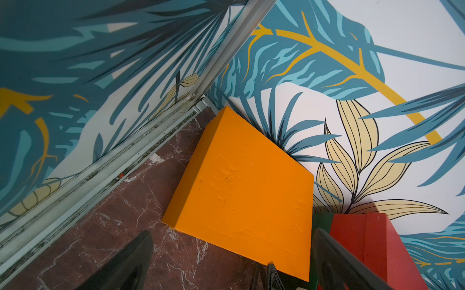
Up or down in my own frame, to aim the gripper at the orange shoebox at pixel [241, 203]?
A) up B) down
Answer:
B
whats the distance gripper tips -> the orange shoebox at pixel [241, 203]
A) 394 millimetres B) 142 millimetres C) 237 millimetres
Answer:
C
